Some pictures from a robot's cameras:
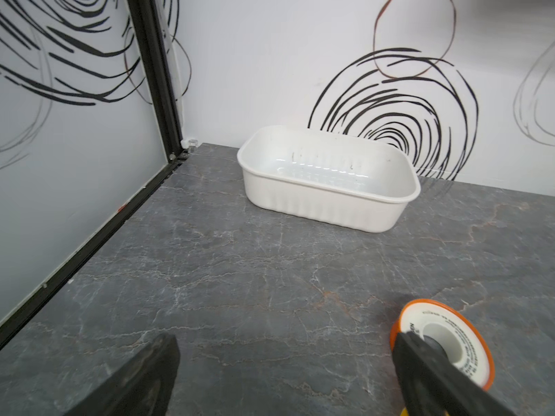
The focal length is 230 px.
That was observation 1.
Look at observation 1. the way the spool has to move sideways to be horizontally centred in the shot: left.
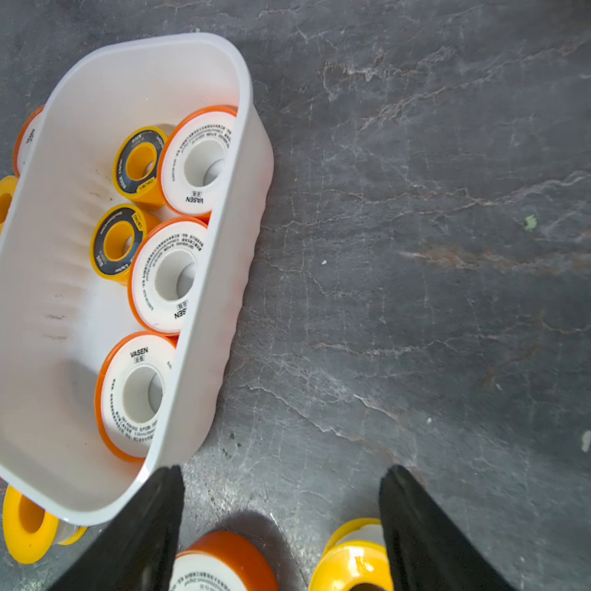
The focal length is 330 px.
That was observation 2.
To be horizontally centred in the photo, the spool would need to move right.
